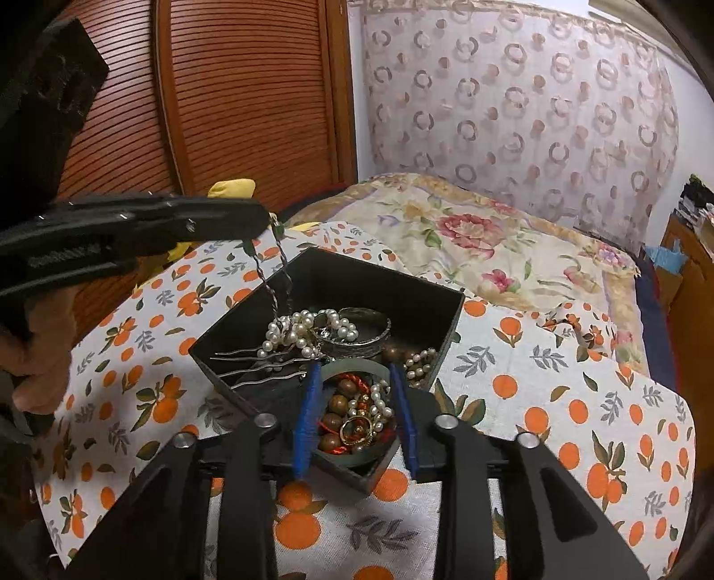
I want to know how far the spot at pixel (x=151, y=382) is from the camera.
A) 0.907 m
B) 0.414 m
C) 1.988 m
D) 0.189 m
Answer: D
Relative to the camera, is the spot at pixel (x=386, y=136) farther off than the spot at pixel (x=154, y=147)?
A) No
B) Yes
Answer: B
Tell me if the spot at pixel (x=363, y=75) is farther away than the spot at pixel (x=488, y=393).
A) Yes
B) No
Answer: A
What depth does the camera see the spot at pixel (x=453, y=240) at?
A) 1.626 m
B) 0.865 m
C) 0.245 m
D) 0.461 m
Answer: B
What's the distance from my viewpoint to the spot at pixel (x=530, y=110)?
A) 5.426 m
B) 3.227 m
C) 1.141 m
D) 1.919 m
Answer: C
